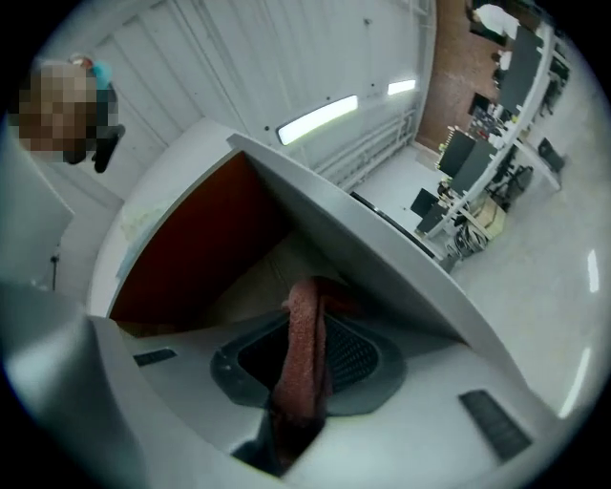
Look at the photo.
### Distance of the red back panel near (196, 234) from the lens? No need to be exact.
4 in

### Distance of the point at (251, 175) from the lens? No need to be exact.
4 in

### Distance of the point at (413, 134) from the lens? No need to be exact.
120 in

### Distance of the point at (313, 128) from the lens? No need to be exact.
54 in

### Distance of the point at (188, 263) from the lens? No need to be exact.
5 in

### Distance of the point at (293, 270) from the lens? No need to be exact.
7 in

